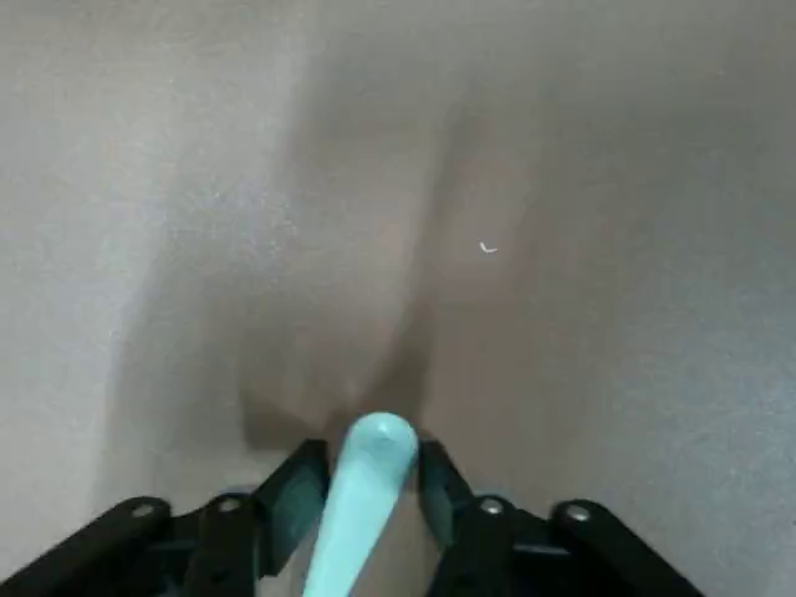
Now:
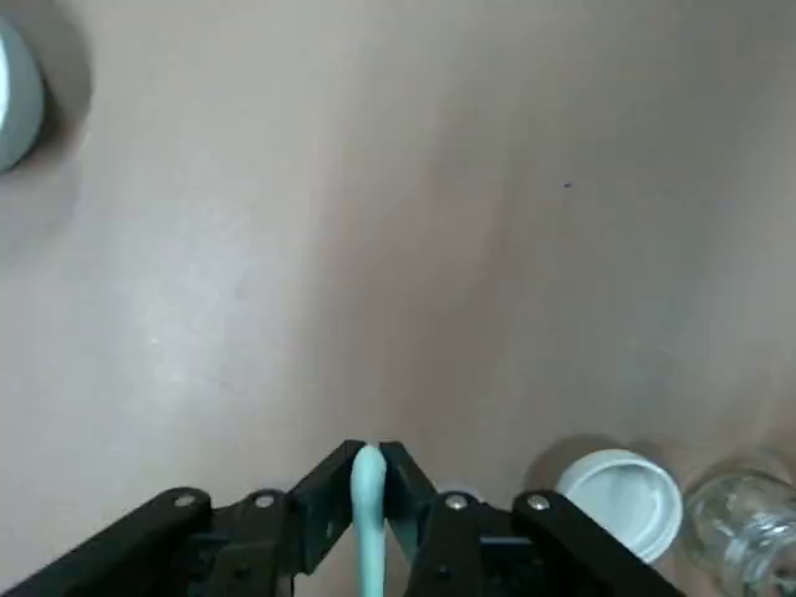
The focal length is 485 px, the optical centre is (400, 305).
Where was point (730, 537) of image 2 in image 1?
out of view
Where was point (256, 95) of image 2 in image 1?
out of view
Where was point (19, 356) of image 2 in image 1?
[187, 259]
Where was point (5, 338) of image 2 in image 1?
[163, 218]
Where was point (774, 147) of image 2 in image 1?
out of view
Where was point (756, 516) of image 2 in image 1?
out of view
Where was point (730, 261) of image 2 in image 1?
out of view
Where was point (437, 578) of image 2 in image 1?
on the gripper
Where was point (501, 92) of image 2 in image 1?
out of view
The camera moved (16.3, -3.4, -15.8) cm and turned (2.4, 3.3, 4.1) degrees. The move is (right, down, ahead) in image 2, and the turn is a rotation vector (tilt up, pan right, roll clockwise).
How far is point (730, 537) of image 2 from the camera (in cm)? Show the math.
Match in image 1: out of view, so can't triangulate
Depth ≈ 30.8 cm
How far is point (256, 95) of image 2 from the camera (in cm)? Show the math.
Match in image 1: out of view, so can't triangulate
Depth ≈ 27.2 cm
